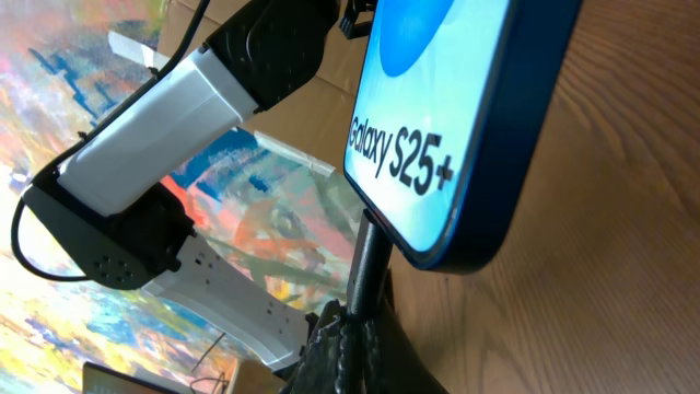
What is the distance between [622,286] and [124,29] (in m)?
0.998

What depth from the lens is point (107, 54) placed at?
829 mm

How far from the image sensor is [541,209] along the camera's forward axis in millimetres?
390

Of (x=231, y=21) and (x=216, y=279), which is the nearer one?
(x=231, y=21)

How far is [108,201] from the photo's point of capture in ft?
0.937

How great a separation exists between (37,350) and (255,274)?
119.9 centimetres

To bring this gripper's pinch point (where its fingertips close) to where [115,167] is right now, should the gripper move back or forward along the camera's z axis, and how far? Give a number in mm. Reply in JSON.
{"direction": "forward", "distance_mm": 175}

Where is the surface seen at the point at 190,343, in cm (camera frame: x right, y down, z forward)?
(-66.5, 63.1, 150.6)

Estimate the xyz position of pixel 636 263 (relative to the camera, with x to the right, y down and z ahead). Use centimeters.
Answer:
(23.1, 5.4, 28.0)

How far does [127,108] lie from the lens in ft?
0.870

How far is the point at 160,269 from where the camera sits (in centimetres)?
33.7

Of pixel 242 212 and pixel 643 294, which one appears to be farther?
pixel 242 212

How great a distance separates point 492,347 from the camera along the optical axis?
0.373 m

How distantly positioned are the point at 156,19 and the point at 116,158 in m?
0.681

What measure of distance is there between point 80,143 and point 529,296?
1.409 ft

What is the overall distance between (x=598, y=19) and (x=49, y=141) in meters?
1.248

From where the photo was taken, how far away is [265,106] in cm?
23.8

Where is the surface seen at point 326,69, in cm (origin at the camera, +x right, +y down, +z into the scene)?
(-4.5, -28.2, 79.6)

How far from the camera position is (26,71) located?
2.824 feet

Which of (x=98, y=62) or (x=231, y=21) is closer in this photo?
(x=231, y=21)

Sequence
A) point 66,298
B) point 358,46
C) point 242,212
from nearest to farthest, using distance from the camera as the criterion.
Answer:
point 358,46 → point 242,212 → point 66,298

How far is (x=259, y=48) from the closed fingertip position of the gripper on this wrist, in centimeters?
18.1

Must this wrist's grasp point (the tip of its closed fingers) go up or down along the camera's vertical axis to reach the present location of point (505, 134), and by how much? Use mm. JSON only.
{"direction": "up", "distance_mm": 42}

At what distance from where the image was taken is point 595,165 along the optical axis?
13.82 inches

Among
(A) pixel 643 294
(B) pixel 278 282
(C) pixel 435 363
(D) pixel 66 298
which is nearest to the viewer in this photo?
(A) pixel 643 294

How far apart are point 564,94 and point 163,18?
0.778 metres

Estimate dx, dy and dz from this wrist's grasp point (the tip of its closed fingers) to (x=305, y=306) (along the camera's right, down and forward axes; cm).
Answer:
(-15.1, 37.8, 121.6)
